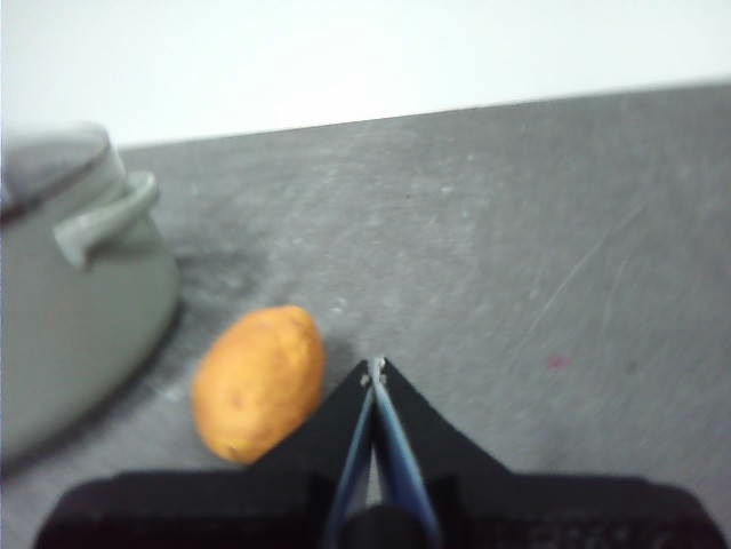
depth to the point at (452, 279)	382 millimetres
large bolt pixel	Large bolt not found
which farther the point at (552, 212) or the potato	The point at (552, 212)
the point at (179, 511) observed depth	52 millimetres
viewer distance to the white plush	White plush not visible
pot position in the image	(74, 286)
